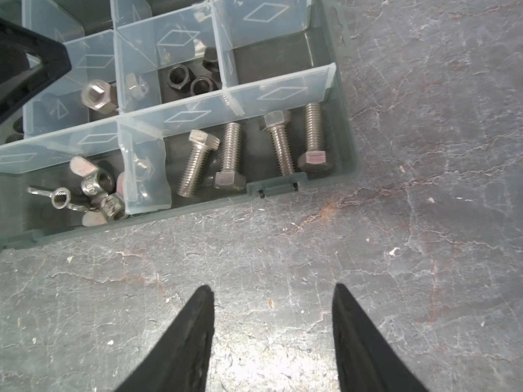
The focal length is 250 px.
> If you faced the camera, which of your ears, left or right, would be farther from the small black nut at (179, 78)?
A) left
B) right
A) left
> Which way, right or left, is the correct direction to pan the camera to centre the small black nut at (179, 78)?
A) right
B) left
B) left
